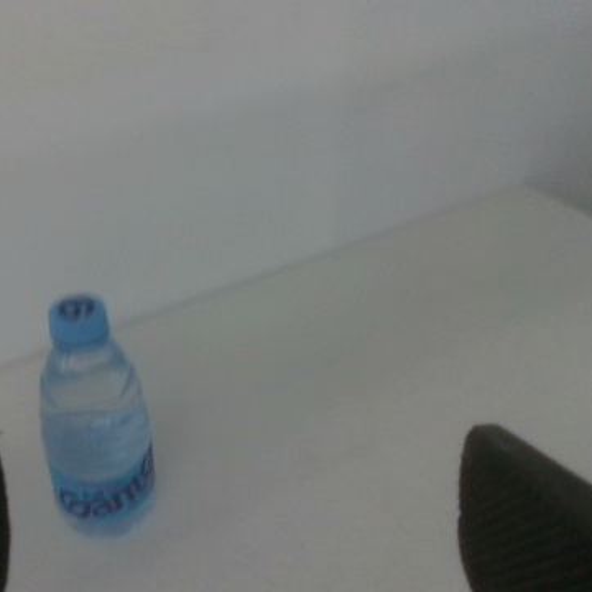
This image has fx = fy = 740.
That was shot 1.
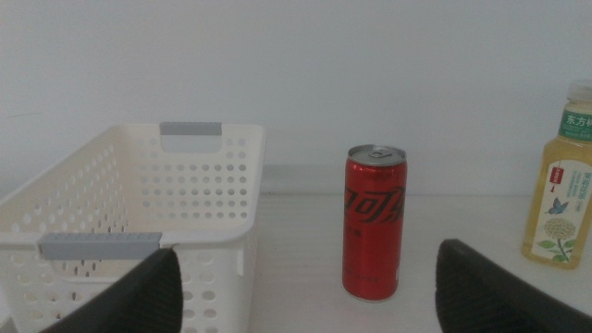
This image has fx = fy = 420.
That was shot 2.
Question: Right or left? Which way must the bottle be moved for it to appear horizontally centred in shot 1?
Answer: Right

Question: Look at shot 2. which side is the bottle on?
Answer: Right

